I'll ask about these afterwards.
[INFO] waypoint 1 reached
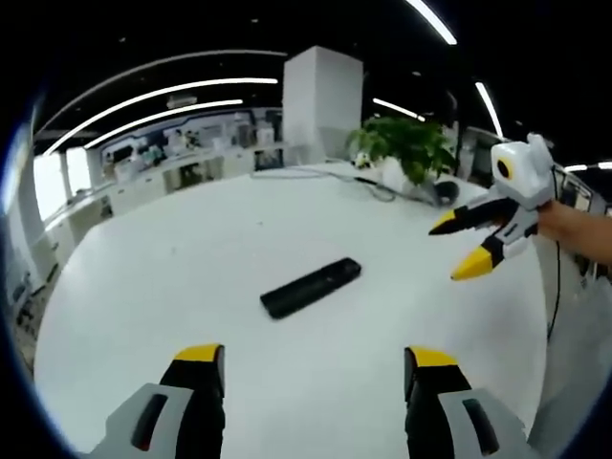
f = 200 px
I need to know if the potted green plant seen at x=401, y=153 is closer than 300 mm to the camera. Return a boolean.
False
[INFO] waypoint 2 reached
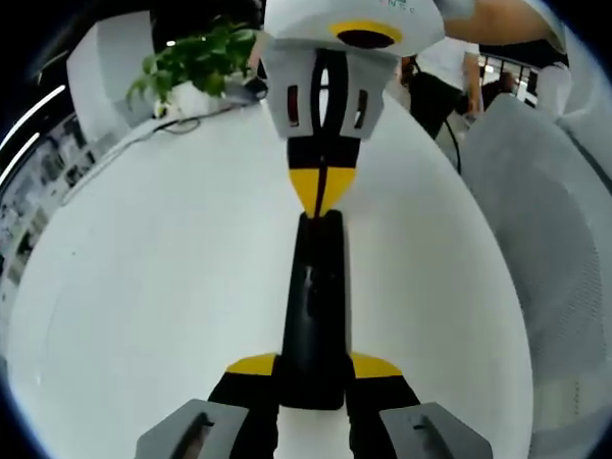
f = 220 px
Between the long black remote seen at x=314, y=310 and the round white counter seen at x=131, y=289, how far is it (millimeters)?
Approximately 187 mm
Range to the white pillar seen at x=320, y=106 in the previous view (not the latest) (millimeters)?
Approximately 2641 mm
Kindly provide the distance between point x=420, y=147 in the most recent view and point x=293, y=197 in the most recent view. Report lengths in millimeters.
Approximately 240 mm
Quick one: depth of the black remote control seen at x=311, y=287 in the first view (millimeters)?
Approximately 264 mm
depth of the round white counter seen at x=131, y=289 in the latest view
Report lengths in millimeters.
Approximately 160 mm
